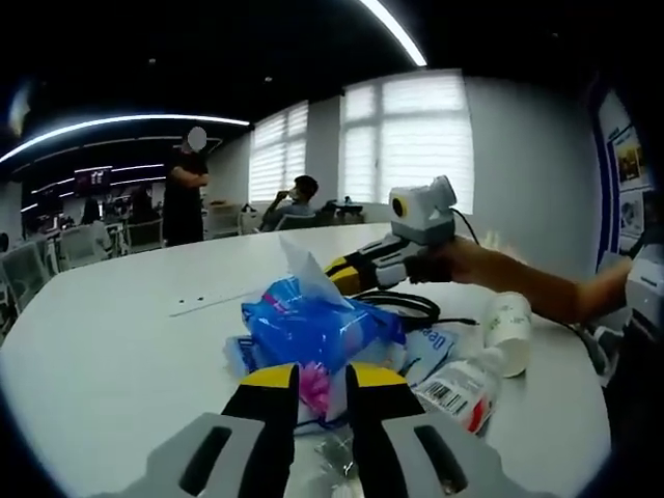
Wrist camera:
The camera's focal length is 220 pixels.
In this image, the depth of the surface at x=388, y=226 is roughly 59.0 in.
In this image, the depth of the surface at x=476, y=415 is roughly 3.1 in.
In this image, the depth of the surface at x=445, y=190 is roughly 8.8 in.
In this image, the depth of the surface at x=479, y=103 is roughly 55.1 in.
In this image, the depth of the surface at x=246, y=371 is roughly 6.0 in.
In this image, the depth of the surface at x=334, y=220 is roughly 92.3 in.
